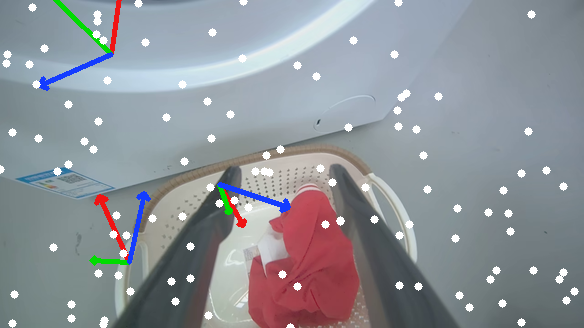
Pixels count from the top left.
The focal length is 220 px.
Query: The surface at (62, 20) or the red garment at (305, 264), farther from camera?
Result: The red garment at (305, 264)
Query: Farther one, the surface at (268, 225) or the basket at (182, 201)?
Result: The surface at (268, 225)
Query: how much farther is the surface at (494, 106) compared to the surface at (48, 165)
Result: Approximately 23.1 cm
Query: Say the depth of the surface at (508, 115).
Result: Approximately 51.9 cm
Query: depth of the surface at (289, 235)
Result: Approximately 32.3 cm
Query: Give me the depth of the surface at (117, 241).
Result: Approximately 40.0 cm
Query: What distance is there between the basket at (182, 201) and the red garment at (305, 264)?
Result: Approximately 18.1 cm
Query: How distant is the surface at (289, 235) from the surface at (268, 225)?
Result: Approximately 8.8 cm
